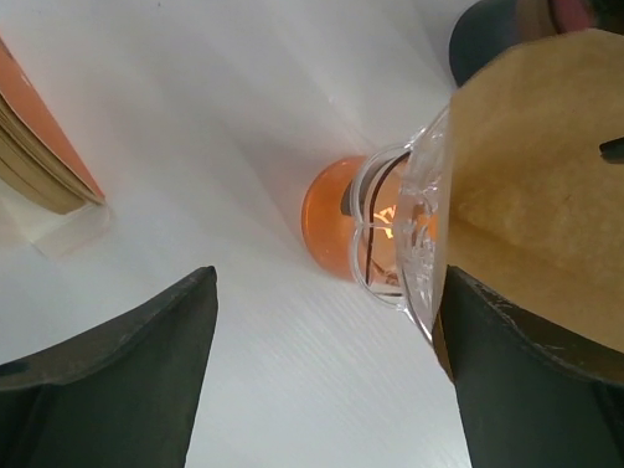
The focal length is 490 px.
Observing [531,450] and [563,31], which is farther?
[563,31]

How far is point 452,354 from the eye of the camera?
5.27 inches

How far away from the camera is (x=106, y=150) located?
317 mm

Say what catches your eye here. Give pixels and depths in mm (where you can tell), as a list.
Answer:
- filter [577, 190]: 169 mm
- clear dripper [410, 227]

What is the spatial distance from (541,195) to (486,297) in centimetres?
8.3

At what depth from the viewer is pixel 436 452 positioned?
0.368 m

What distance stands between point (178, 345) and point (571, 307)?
12.9 centimetres

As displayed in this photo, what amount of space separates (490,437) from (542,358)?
34mm

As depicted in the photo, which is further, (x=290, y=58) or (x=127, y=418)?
(x=290, y=58)

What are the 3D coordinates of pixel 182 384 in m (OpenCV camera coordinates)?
(-0.031, 0.036, 0.118)

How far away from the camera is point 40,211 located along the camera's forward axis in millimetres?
310

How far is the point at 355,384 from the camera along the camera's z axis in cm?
35.4

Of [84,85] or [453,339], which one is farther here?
[84,85]

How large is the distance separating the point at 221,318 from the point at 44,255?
0.118 metres

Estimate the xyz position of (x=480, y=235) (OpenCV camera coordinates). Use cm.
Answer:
(6.9, 0.0, 19.6)

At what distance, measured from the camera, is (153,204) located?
0.324 m

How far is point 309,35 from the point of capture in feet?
1.114

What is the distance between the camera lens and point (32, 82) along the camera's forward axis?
307mm
